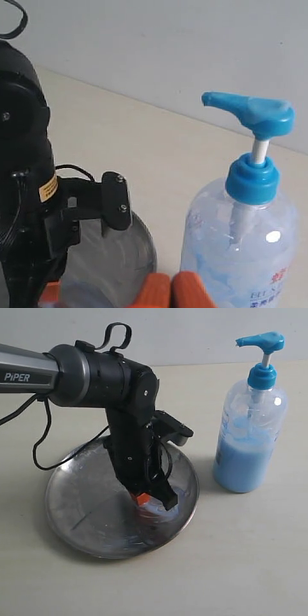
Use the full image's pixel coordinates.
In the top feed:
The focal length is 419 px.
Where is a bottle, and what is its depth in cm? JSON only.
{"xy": [240, 247], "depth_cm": 29.8}
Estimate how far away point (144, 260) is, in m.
0.498
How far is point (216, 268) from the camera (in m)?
0.310
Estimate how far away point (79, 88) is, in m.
0.820
